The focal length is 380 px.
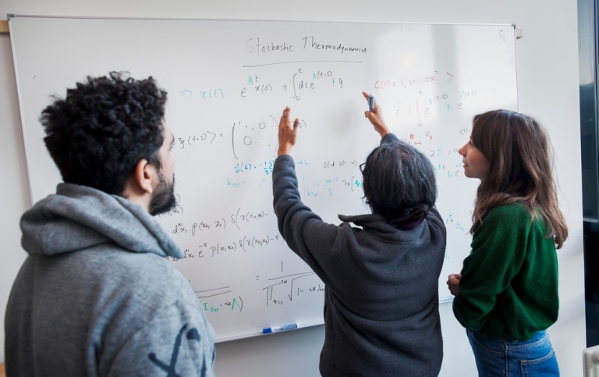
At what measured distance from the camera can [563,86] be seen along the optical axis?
6.72 feet

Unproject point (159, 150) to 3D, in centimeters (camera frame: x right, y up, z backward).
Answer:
(-30, 8, -82)

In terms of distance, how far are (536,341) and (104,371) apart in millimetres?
1300

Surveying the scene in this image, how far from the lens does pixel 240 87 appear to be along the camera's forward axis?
152 cm

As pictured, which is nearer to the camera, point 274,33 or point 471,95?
point 274,33

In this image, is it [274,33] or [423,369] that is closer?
[423,369]

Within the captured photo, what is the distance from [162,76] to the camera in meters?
1.44

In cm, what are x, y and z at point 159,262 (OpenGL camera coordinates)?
(-27, -14, -72)

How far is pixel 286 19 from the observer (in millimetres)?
1574

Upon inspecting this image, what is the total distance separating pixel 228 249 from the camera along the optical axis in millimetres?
1544

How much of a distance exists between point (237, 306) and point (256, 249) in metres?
0.25

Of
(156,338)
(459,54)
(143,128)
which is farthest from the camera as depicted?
(459,54)

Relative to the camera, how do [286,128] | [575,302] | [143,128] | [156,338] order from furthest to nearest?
[575,302] > [286,128] > [143,128] > [156,338]

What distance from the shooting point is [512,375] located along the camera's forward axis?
1264 millimetres

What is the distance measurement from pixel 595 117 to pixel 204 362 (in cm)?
242

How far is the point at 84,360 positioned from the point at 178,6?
1312mm

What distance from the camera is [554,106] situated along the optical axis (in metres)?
2.04

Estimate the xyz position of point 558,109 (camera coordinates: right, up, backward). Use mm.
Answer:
(1399, 426, -2053)

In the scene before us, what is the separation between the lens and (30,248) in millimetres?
706

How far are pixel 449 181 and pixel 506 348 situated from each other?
0.80 m

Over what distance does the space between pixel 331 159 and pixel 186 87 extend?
665mm

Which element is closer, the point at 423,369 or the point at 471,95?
the point at 423,369

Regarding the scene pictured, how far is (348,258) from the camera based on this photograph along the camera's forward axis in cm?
106
